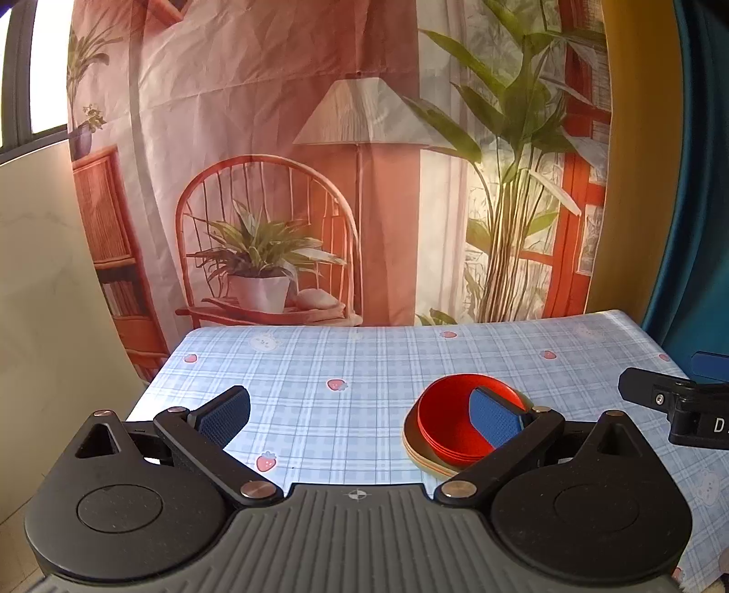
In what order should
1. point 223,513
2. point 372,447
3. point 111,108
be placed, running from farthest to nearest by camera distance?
1. point 111,108
2. point 372,447
3. point 223,513

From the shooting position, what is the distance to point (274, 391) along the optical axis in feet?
1.474

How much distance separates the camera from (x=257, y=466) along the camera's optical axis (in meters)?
0.339

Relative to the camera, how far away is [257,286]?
0.665m

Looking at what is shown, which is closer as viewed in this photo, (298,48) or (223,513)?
(223,513)

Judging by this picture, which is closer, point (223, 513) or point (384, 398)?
point (223, 513)

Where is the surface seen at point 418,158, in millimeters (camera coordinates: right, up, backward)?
(101, 236, -515)

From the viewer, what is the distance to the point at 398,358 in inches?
19.69

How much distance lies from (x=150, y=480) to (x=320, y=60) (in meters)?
0.569

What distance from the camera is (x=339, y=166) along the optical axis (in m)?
0.533

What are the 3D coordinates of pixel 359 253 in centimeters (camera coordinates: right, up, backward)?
(0.4, 9.0, -61.5)

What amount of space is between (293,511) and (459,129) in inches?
22.17

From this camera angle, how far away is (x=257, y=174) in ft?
1.792

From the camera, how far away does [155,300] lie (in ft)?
2.323

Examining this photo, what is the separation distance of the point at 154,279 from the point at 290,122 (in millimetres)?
463

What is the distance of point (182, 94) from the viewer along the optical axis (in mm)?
465

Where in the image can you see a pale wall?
[37, 274]

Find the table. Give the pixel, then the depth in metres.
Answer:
(319,365), 0.494 metres

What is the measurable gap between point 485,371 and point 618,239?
42.2 cm
